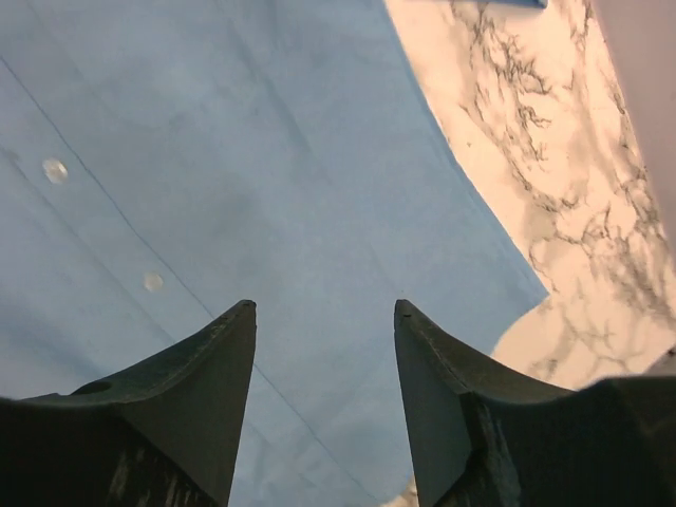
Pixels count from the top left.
<question>How far must I translate sideways so my jaws align with the blue cloth at pixel (251, 148)?
A) 5.3cm to the right B) 5.3cm to the left</question>
<answer>B</answer>
<question>What advance is still needed to bring the fingertips level with the blue cloth at pixel (251, 148)?
A) 6.6cm B) 10.1cm C) 15.6cm</question>
<answer>C</answer>
<question>Should the jaws be shifted right to match up with the button at pixel (55, 169)?
A) Yes B) No</question>
<answer>B</answer>
<question>Along the approach direction, how far must the gripper still advance to reach the button at pixel (55, 169)?
A) 7.4cm B) 18.7cm C) 11.8cm</question>
<answer>C</answer>
